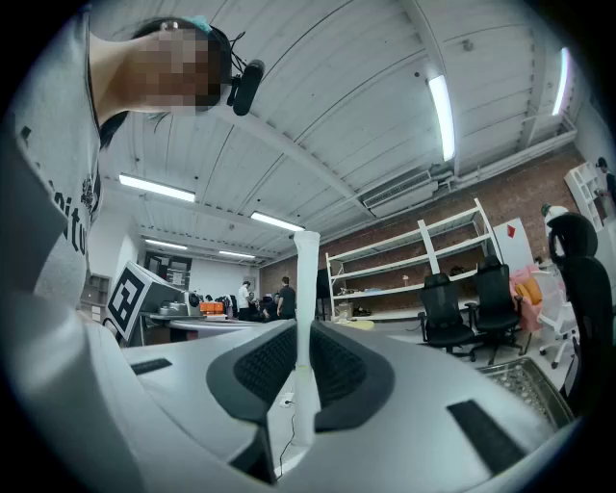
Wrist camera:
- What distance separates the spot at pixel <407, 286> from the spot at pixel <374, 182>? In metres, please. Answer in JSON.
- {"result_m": 1.70}
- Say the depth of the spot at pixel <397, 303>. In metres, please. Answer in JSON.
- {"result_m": 2.21}
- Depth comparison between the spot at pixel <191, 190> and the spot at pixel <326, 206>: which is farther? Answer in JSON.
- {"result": "spot at pixel <326, 206>"}
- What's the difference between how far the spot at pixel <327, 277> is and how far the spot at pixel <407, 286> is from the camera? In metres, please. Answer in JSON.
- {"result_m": 1.23}
